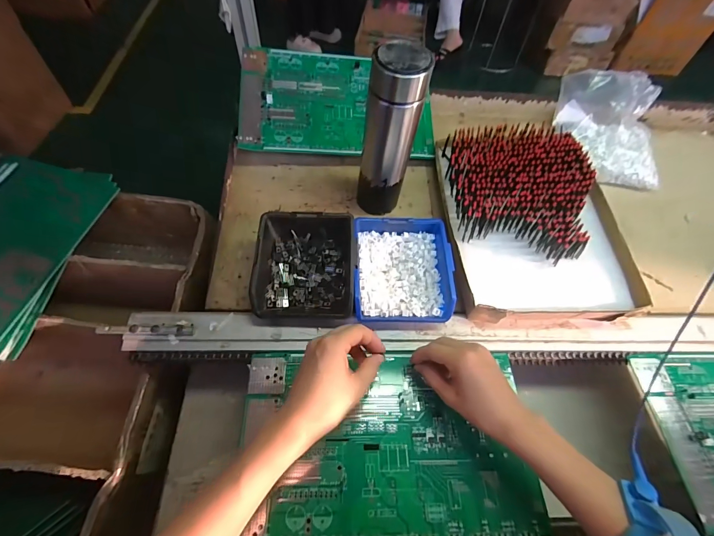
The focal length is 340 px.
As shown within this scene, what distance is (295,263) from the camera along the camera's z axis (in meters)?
0.450

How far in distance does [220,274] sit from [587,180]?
517mm

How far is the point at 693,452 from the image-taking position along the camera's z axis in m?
0.374

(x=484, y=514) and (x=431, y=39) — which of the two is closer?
(x=484, y=514)

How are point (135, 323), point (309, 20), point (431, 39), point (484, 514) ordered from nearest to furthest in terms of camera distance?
point (484, 514) → point (135, 323) → point (309, 20) → point (431, 39)

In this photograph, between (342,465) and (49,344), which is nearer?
(342,465)

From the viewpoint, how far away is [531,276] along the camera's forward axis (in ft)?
1.483

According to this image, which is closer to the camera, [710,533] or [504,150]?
[710,533]

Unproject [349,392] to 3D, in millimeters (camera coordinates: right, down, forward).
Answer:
(-7, 109, 299)

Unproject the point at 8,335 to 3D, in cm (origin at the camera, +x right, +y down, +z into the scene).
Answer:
(-43.6, 8.4, 42.9)

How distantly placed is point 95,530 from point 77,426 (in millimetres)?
267

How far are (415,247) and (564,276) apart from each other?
0.200 meters

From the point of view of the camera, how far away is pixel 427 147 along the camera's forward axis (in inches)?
22.01

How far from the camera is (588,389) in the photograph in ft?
1.607

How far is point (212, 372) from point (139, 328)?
0.440 feet

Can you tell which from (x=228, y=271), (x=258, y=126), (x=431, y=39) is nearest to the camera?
(x=228, y=271)

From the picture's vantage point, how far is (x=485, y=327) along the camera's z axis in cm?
43.2

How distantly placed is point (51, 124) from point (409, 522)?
6.259 ft

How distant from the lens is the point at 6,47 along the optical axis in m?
1.215

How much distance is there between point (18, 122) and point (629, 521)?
6.438 ft

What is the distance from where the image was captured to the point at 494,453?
0.364 m

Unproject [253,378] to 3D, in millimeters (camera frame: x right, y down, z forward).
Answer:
(-118, 126, 393)

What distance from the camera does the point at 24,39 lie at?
126.2 centimetres
